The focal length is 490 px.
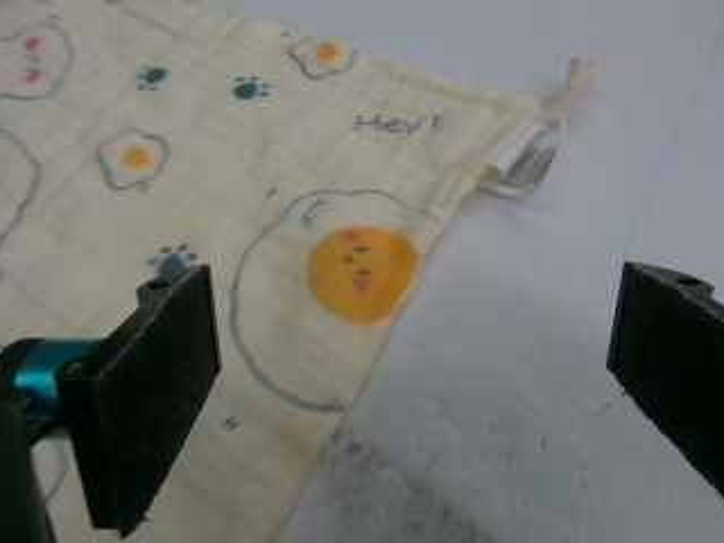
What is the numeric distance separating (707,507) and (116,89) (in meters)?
0.256

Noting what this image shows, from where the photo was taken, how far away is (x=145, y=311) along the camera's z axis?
8.1cm

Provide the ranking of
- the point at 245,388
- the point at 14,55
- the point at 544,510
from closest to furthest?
the point at 544,510
the point at 245,388
the point at 14,55

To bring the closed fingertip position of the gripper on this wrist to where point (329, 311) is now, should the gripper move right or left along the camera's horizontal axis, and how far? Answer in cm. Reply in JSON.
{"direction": "left", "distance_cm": 1.9}

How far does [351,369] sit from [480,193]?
7.7 cm

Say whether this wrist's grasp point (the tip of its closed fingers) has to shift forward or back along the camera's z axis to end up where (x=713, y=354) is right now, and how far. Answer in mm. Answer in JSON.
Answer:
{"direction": "back", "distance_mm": 39}

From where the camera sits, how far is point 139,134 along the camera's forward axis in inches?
7.87

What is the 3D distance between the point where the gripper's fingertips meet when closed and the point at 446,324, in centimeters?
4.1

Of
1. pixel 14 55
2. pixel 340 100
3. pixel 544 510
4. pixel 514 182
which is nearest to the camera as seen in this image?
pixel 544 510

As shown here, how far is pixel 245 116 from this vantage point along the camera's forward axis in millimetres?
200

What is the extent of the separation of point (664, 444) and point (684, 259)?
60 mm

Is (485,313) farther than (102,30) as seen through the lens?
No

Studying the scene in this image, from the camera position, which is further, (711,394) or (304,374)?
(304,374)

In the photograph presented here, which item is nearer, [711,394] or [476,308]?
[711,394]

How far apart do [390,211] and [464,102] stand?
6.1 cm

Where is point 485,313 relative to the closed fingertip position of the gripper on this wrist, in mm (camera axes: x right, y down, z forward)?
(29, 6, 37)

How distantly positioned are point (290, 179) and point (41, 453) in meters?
0.113

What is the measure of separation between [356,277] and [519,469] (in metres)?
0.072

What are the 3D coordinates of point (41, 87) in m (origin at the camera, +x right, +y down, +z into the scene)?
(-0.145, -0.084, 0.221)

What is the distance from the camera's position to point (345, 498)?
0.126 metres

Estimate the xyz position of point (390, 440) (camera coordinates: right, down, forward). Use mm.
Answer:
(8, 45, 132)

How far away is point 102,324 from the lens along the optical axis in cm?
15.6

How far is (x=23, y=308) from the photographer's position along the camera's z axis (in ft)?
0.530

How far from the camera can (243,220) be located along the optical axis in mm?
174

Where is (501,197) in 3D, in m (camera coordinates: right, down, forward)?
(0.048, -0.026, 0.170)

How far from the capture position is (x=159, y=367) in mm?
79

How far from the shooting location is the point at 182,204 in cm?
17.9
